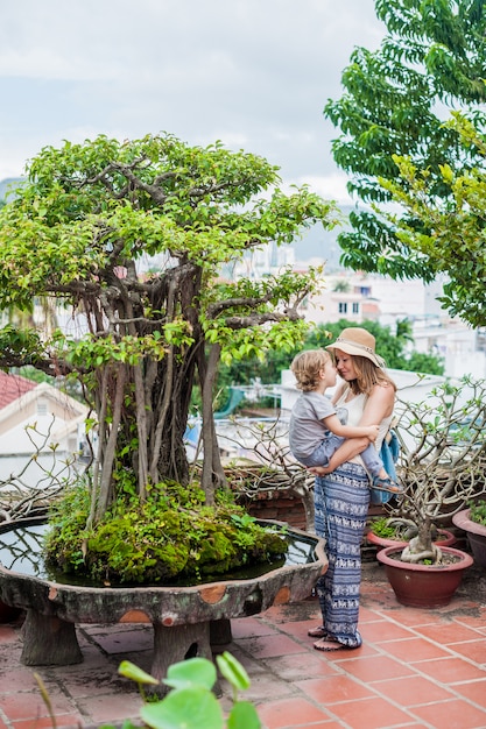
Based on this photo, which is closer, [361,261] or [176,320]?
[176,320]

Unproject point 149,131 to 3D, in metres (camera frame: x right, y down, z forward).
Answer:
(-0.44, -1.10, 4.25)

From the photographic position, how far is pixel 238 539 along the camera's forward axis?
398 cm

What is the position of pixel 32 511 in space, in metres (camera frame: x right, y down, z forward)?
(-1.12, 0.78, 4.79)

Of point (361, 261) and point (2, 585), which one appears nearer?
point (2, 585)

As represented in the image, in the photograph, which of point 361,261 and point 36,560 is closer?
point 36,560

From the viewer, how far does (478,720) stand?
350 cm

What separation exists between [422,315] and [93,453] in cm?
5714

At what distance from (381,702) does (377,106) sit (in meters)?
4.75

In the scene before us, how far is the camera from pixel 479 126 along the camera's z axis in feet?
21.7

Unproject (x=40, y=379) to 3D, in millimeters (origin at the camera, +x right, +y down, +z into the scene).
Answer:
(-9673, 695, 42906)

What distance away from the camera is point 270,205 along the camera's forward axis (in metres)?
4.23

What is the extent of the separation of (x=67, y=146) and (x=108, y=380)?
3.61 feet

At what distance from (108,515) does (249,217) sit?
1.52m

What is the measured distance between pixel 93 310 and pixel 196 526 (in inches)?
42.1

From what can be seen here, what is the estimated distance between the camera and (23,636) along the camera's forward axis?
4.09 meters

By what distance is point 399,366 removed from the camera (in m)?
46.9

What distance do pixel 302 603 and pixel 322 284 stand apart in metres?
1.78

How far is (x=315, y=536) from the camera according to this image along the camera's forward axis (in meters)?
4.30

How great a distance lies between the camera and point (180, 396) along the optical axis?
4211mm

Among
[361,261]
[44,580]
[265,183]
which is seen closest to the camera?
[44,580]

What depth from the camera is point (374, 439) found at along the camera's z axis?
4086mm

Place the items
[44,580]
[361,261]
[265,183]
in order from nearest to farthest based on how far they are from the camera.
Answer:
[44,580] < [265,183] < [361,261]
